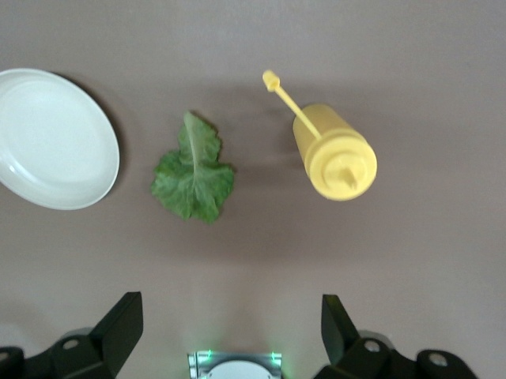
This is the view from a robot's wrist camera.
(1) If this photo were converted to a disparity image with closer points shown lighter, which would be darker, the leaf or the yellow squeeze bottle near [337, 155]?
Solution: The leaf.
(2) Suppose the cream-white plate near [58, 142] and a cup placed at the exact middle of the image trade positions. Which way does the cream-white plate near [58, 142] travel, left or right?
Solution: Right.
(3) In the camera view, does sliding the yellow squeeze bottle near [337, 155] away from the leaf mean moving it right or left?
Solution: Right.
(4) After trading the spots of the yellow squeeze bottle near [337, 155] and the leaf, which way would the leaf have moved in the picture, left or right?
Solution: Right.
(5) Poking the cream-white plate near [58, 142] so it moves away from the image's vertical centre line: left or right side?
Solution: Right.
